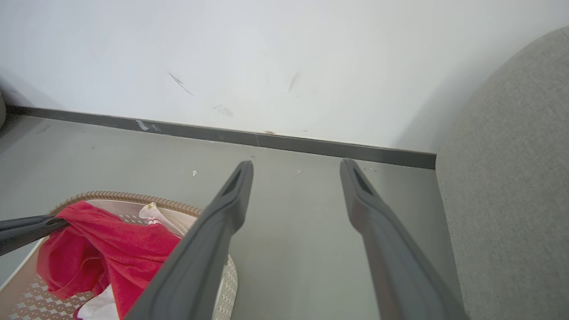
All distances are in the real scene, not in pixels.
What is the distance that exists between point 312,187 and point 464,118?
0.284 m

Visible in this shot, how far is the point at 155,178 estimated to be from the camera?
1.718ft

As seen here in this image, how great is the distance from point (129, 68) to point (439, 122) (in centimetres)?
63.9

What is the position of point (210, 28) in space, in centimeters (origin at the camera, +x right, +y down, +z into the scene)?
(-12.2, -21.5, 36.1)

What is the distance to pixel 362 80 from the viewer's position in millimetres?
362

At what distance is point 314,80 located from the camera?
0.386 m

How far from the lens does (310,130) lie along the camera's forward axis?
18.98 inches

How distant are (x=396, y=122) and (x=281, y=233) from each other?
0.298m

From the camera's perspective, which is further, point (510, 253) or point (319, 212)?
point (319, 212)

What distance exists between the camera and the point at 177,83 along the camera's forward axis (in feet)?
1.560

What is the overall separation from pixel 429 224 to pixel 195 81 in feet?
1.756

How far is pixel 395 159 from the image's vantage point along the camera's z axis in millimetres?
479

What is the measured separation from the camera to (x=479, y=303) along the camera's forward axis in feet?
0.652

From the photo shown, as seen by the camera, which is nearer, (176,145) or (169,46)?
(169,46)

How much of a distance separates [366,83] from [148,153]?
1.820 feet

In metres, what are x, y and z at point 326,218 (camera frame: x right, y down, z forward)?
(0.082, 0.118, 0.425)

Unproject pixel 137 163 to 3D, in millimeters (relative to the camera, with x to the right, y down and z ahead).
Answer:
(-380, 16, 561)

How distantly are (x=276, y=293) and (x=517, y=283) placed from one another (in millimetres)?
296

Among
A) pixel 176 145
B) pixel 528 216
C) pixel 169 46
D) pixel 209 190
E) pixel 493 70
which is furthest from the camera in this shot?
pixel 176 145

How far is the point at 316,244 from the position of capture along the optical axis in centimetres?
39.6

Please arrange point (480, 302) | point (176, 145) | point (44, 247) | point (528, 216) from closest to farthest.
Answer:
1. point (528, 216)
2. point (480, 302)
3. point (44, 247)
4. point (176, 145)

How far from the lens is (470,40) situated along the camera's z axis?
10.88 inches

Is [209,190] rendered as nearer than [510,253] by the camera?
No
